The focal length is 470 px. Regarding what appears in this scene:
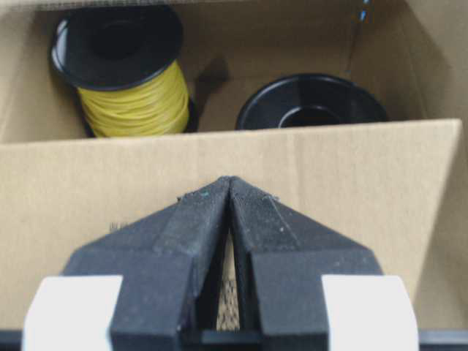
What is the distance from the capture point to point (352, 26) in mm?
331

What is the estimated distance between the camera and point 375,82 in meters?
0.306

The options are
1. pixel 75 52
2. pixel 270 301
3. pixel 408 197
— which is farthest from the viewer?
pixel 75 52

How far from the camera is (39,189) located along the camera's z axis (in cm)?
15.5

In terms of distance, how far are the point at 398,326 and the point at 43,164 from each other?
127 millimetres

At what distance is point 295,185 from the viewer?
148mm

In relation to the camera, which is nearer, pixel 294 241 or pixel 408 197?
pixel 294 241

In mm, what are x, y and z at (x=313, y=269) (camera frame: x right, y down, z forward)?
(14, 15, 72)

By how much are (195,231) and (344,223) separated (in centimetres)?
6.9

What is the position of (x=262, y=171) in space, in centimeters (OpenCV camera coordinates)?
(1.2, 0.0, 14.9)

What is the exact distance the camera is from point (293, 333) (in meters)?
0.062

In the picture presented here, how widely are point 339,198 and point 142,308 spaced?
9.5 cm

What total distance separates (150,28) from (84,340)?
244mm

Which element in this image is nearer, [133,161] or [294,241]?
[294,241]

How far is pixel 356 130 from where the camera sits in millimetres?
148

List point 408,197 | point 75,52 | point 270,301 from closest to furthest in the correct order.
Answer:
point 270,301, point 408,197, point 75,52

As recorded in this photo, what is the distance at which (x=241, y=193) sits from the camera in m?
0.135

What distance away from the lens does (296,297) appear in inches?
2.64

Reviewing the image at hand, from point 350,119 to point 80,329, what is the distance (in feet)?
0.695

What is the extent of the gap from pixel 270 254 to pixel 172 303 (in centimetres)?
1.9

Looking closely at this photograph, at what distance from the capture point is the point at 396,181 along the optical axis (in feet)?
0.480

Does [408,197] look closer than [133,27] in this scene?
Yes

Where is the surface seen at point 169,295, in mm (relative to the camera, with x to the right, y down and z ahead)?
(-8, 18, 67)
